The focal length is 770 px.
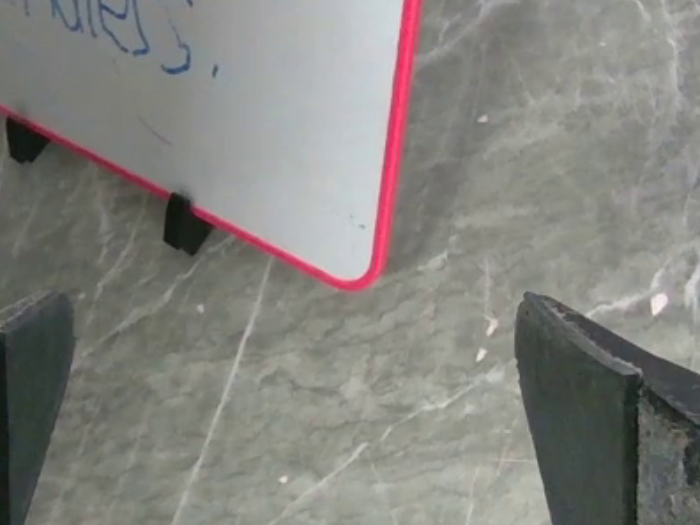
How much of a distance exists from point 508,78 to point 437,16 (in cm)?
6.2

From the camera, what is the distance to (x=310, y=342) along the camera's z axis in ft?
1.36

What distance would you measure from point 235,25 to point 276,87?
0.04 metres

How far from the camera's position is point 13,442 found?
120mm

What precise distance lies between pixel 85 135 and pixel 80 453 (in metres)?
0.19

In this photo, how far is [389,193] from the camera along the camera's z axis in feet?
1.13

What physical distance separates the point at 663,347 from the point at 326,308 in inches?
6.61

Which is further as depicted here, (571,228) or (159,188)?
(159,188)

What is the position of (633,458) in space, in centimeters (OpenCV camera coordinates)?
(3.4, 2.3, 9.5)

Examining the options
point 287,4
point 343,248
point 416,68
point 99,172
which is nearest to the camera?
point 287,4

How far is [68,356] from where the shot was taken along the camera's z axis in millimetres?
152

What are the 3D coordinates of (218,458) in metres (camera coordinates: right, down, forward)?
(-0.070, 0.103, 0.410)

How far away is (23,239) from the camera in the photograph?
49.8 centimetres

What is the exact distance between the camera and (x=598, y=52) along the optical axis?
414 millimetres

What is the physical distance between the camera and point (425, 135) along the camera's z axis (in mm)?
431

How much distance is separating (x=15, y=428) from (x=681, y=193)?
0.34 metres

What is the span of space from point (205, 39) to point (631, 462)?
31.8cm

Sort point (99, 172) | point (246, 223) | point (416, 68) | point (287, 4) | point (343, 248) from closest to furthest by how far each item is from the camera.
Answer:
1. point (287, 4)
2. point (343, 248)
3. point (246, 223)
4. point (416, 68)
5. point (99, 172)

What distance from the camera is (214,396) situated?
421mm

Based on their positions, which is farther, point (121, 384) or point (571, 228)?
point (121, 384)

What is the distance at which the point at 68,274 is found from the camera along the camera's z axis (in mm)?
478

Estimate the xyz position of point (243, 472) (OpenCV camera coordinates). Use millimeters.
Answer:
(-56, 109, 403)

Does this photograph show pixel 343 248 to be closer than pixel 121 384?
Yes
